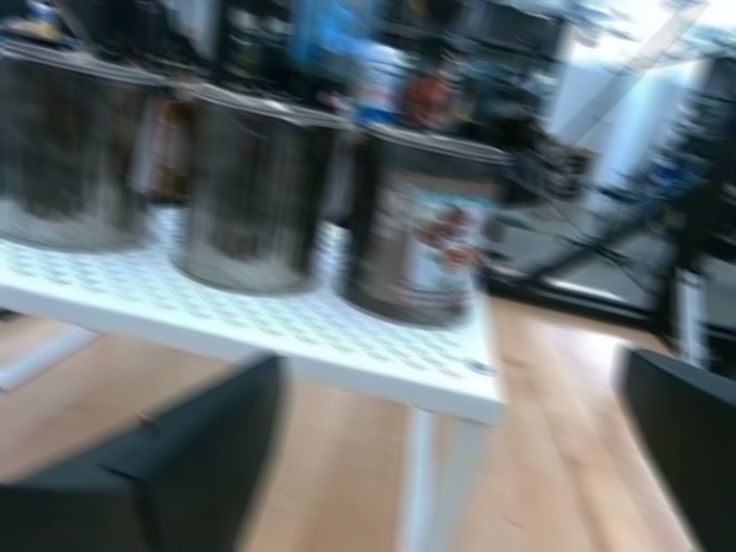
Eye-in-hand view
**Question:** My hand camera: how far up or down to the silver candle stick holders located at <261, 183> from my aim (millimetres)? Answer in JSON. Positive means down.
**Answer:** {"down_mm": -20}

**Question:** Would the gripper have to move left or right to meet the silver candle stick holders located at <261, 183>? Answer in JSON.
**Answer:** {"result": "left"}

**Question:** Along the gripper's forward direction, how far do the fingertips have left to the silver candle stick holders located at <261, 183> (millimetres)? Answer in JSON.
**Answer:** {"result_mm": 132}

